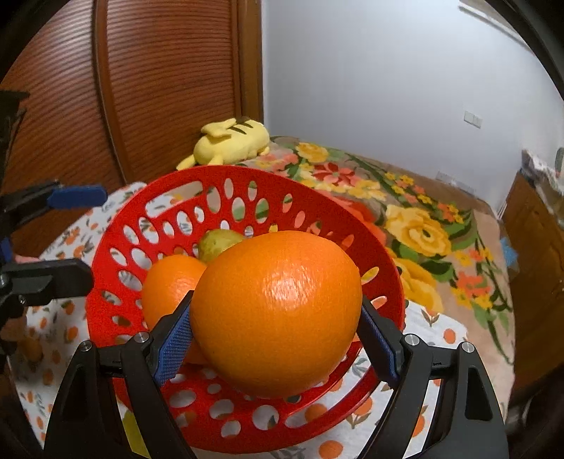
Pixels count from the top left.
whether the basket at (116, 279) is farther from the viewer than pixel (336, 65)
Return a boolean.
false
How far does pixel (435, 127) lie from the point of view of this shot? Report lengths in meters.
1.249 meters
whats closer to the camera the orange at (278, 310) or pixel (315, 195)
the orange at (278, 310)
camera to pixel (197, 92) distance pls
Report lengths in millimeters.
801 millimeters
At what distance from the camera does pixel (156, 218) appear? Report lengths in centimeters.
20.3 centimeters
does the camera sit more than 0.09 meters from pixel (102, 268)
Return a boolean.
true
